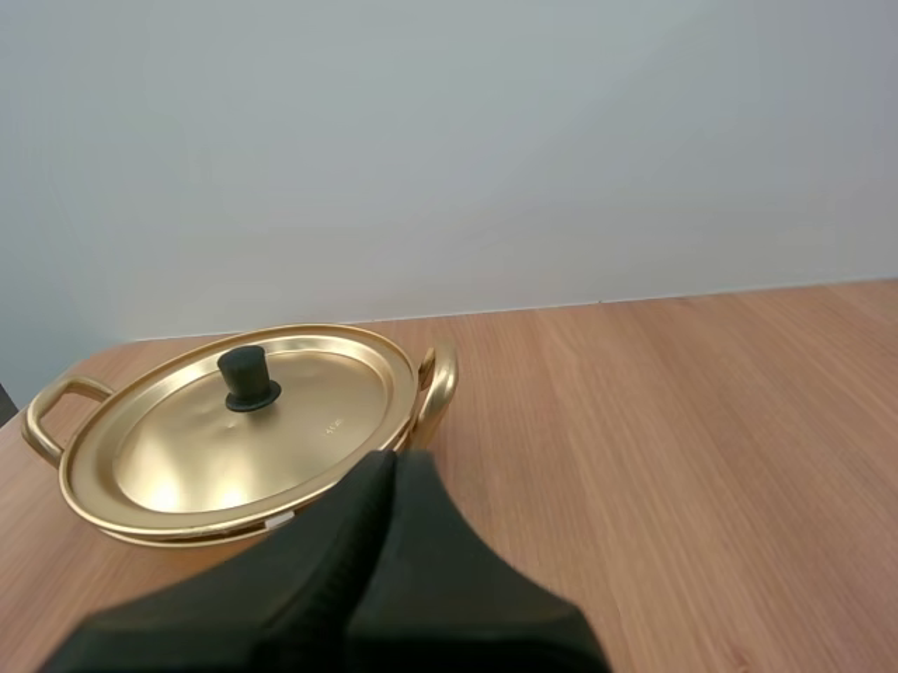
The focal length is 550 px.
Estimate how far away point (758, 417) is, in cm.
34.3
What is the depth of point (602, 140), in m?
0.428
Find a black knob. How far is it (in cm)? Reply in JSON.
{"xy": [250, 379], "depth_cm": 25.7}
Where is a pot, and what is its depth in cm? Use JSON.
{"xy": [82, 484], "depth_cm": 22.8}
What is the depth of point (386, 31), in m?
0.385
